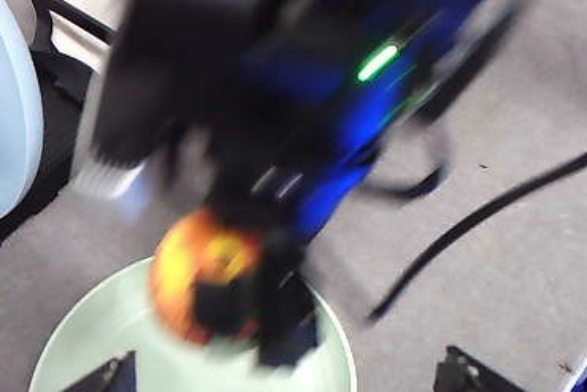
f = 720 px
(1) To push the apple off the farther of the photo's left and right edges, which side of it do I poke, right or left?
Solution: left
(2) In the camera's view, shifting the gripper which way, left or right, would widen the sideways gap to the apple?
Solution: right
